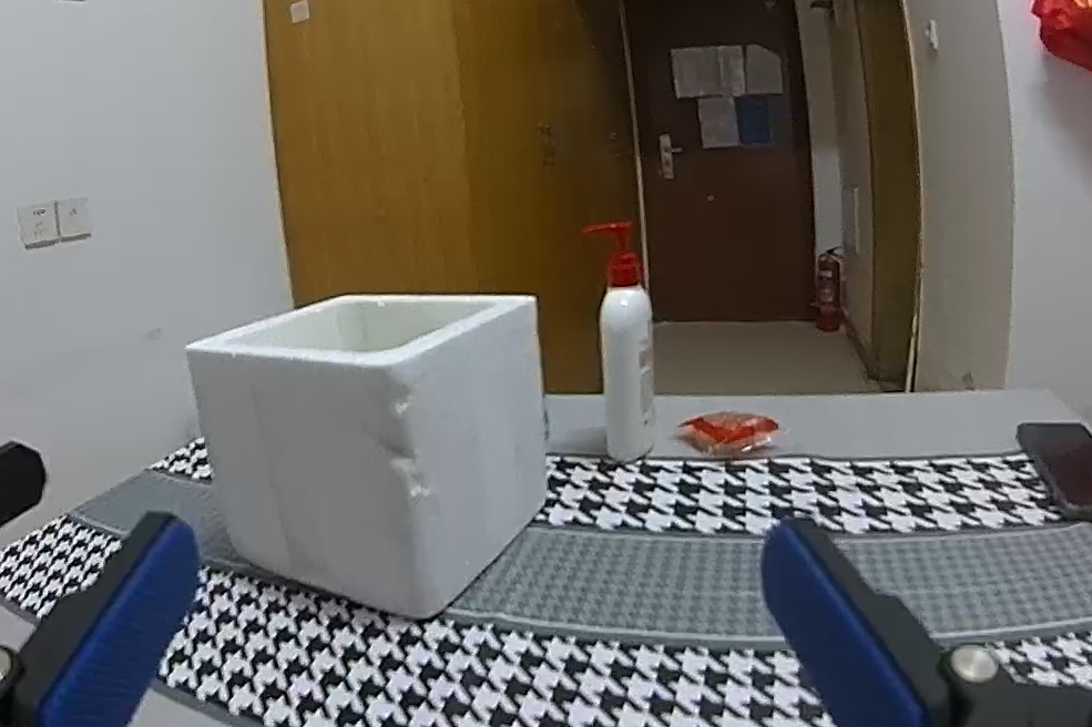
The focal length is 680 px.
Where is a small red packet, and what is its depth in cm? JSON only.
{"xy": [726, 431], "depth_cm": 54.4}
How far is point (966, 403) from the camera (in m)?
0.551
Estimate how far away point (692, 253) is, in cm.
391.5
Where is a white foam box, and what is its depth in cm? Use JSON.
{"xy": [375, 431], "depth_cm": 34.9}
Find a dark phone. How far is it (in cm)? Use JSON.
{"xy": [1052, 447], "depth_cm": 40.4}
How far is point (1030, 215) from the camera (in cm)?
105.8
